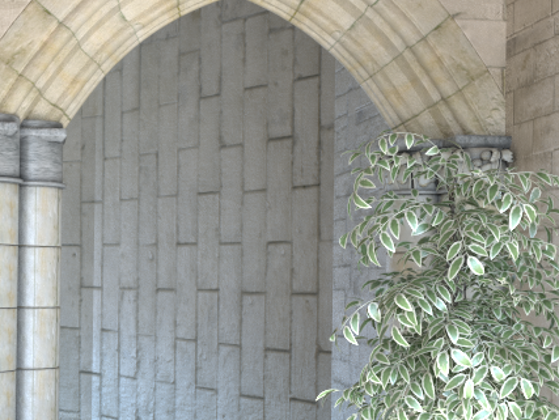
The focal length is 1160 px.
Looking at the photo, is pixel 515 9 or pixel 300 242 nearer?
pixel 515 9

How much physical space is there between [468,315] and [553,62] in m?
1.41

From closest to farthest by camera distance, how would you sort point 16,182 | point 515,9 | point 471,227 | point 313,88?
point 471,227 < point 16,182 < point 515,9 < point 313,88

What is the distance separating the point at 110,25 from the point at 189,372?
4.08 meters

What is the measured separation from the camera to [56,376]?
4364 millimetres

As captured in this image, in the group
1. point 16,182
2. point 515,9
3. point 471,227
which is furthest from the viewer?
point 515,9

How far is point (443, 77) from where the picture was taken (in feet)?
15.0

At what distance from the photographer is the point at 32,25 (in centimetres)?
425

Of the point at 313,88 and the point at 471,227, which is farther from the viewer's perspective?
the point at 313,88

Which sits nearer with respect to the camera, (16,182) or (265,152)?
(16,182)

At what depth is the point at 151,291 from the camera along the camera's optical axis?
335 inches

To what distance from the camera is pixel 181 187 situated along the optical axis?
8266 mm

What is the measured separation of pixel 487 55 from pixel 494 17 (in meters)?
0.15

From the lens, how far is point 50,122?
4370 millimetres

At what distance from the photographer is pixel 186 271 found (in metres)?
8.17

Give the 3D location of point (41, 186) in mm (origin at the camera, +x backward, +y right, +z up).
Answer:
(-4325, -899, 90)

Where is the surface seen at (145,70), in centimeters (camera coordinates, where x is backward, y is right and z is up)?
(-868, -100, 105)

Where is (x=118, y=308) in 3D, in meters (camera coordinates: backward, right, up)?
(-8.82, -1.24, -0.75)

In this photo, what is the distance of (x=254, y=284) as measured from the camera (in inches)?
299

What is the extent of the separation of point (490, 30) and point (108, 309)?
502 cm

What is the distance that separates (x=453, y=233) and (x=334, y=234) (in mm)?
3867

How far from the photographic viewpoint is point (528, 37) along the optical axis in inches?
175

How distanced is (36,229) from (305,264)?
313 cm
